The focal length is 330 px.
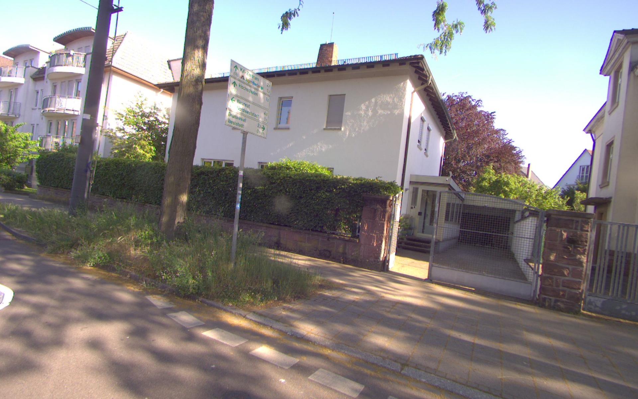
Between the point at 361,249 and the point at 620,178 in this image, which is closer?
the point at 361,249

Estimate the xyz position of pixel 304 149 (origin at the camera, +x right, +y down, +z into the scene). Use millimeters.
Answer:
(-714, -2555, 14868)

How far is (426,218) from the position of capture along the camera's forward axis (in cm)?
1630

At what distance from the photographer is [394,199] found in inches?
315

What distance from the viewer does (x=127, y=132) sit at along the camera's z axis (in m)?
20.8

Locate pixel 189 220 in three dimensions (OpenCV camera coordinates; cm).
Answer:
(-269, 24, 671)

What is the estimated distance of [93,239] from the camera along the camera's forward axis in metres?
6.21

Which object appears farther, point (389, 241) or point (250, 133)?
point (389, 241)

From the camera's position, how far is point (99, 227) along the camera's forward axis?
7.15m

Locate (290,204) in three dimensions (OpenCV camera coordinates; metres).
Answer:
(-0.82, -0.09, 9.08)

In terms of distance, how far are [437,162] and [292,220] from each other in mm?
14077

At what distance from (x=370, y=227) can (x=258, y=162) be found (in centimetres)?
945

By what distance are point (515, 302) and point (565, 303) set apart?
0.79 m

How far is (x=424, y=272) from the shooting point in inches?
337

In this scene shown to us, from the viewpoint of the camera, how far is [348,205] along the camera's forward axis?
824cm

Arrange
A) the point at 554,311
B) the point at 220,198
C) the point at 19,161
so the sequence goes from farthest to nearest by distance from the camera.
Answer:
the point at 19,161 > the point at 220,198 > the point at 554,311

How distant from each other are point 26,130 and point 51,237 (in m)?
28.2

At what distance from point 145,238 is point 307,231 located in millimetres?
3977

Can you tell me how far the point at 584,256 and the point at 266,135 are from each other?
6.21m

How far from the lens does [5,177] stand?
18448 mm

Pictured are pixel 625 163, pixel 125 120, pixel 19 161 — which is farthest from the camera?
pixel 19 161

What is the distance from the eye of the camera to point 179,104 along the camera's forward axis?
20.9 feet

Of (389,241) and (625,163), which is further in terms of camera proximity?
(625,163)
